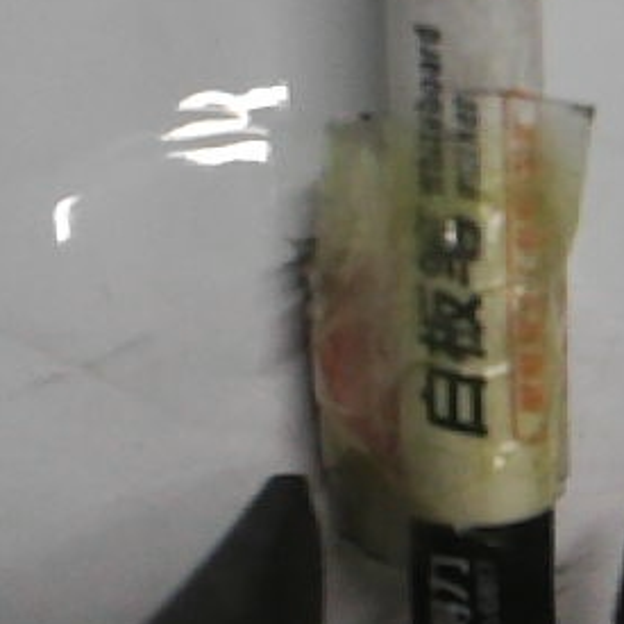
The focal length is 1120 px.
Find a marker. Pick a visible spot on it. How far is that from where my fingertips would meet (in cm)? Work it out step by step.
Where the fingertips would meet: pixel (467, 565), depth ≈ 11.6 cm
Marker: pixel (482, 441), depth ≈ 9.9 cm
Ahead = object depth − fingertip depth = 9.9 − 11.6 = -1.7 cm
Right of the fingertips ≈ 0.1 cm
Down from the fingertips ≈ -1.6 cm
Distance = √(ahead² + right² + down²) = √((-1.7)² + 0.1² + (-1.6)²) = 2.3 cm
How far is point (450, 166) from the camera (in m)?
0.096
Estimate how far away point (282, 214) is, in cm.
12.0
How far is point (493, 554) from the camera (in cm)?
10.1
